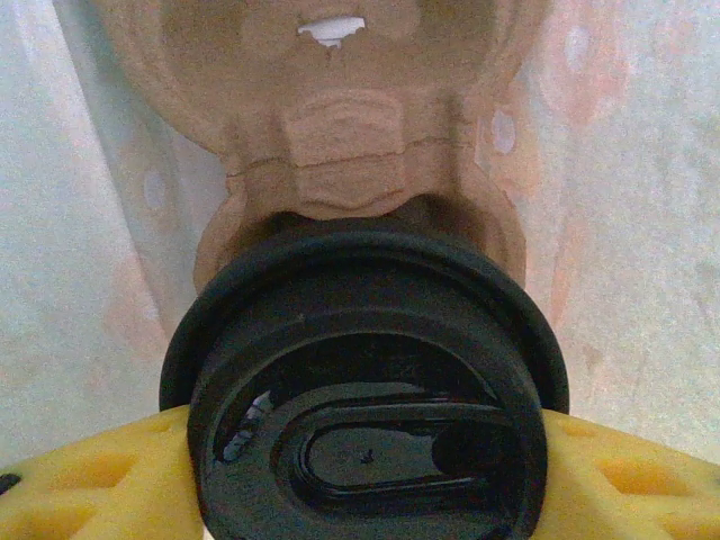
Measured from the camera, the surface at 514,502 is 7.8cm away.
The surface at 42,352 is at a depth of 17.1cm.
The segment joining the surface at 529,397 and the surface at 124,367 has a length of 16.0cm.
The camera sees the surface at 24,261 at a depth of 15.3cm.
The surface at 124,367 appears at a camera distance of 17.5cm.
